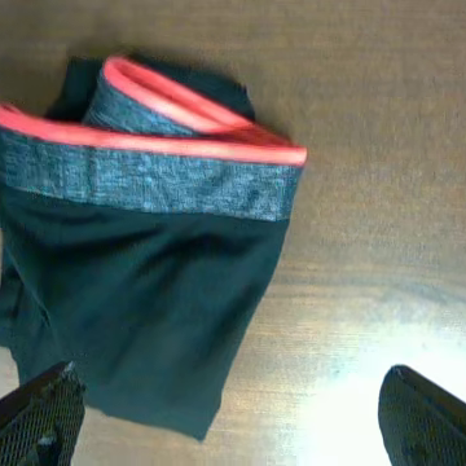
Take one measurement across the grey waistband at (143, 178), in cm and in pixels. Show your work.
Physical size ≈ 3.9 cm
Edge pixels: (139, 210), (147, 153)
Size in pixels = √((147 − 139)² + (210 − 153)²) = 58 px
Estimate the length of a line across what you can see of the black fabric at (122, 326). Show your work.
Physical size ≈ 14.9 cm
Edge pixels: (110, 414), (139, 213)
Size in pixels = √((139 − 110)² + (414 − 213)²) = 203 px
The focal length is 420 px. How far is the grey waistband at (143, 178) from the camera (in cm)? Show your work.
Distance from the camera = focal length × physical size ÷ size in pixels = 420 × 3.9 ÷ 58 = 28.2 cm
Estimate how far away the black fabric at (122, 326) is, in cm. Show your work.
Distance from the camera = focal length × physical size ÷ size in pixels = 420 × 14.9 ÷ 203 = 30.8 cm
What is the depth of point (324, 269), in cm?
30.5
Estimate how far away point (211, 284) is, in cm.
29.0
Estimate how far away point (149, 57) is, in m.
0.31
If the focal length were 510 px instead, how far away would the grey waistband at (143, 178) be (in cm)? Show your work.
Distance from the camera = focal length × physical size ÷ size in pixels = 510 × 3.9 ÷ 58 = 34.3 cm
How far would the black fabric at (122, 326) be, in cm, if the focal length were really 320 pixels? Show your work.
Distance from the camera = focal length × physical size ÷ size in pixels = 320 × 14.9 ÷ 203 = 23.5 cm
